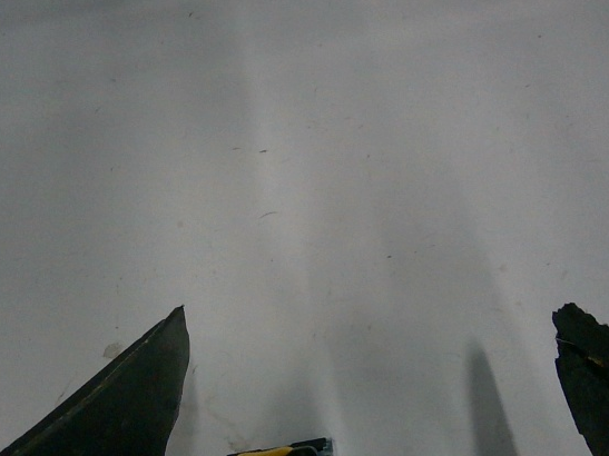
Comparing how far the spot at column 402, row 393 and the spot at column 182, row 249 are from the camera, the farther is the spot at column 182, row 249.
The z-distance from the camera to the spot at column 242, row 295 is 138 millimeters.
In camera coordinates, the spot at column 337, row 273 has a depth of 137 millimeters.
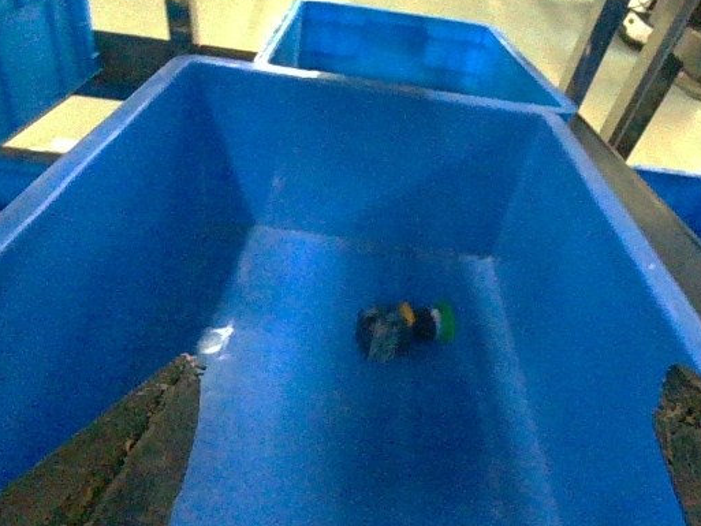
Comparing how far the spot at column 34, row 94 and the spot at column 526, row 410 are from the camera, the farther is the spot at column 34, row 94.
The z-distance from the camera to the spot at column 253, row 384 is 423 millimeters.
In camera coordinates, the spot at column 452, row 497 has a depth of 365 millimeters.
